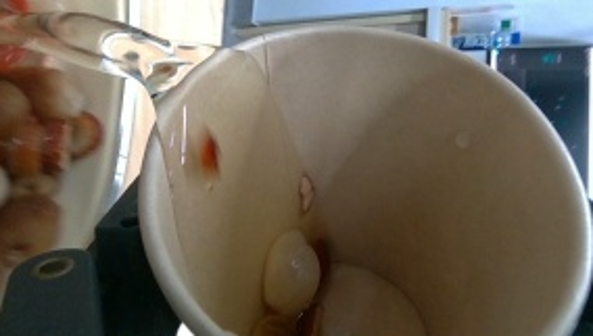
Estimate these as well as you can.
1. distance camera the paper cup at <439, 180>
11 centimeters
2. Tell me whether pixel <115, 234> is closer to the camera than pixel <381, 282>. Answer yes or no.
yes
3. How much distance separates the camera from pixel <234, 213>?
10 centimeters
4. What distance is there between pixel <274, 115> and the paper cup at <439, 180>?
4 centimeters
